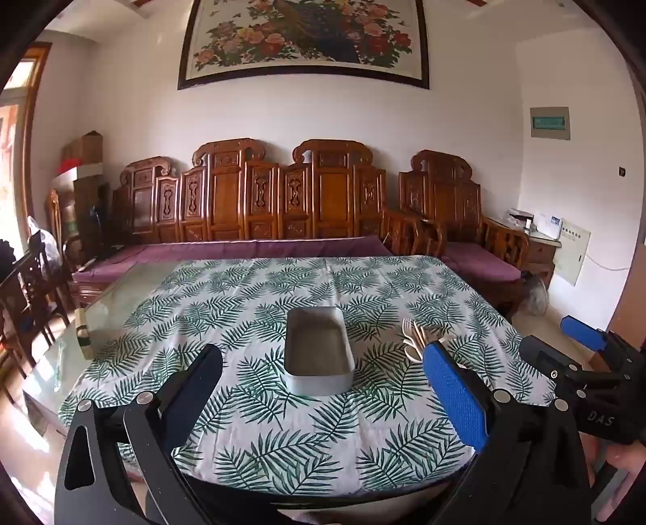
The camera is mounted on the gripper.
Is the leaf-print tablecloth at x=259, y=404 in front of the point at x=127, y=211, as seen from the camera? Return a boolean. Answer: True
How far are the leaf-print tablecloth at x=259, y=404 and the grey rectangular tray at x=318, y=351 from each other in inches? A rough figure will do. Answer: 7 inches
Compute the depth of the grey rectangular tray at x=318, y=351 in camera coordinates. Give it in inches. A rough figure will do. Answer: 20 inches
How far from the camera would you say the carved wooden sofa at x=283, y=202 is in inches? A rough figure will do. Answer: 60 inches
Estimate the distance between the camera and the point at x=288, y=353. Give it in inches. A rough figure will do. Answer: 19 inches
distance from the carved wooden sofa at x=283, y=202 to the point at x=288, y=353 in inches? A rough figure will do. Answer: 48 inches
Give me the range from the camera to the point at x=241, y=68. Give it in inches. A rough figure will do. Answer: 47 inches
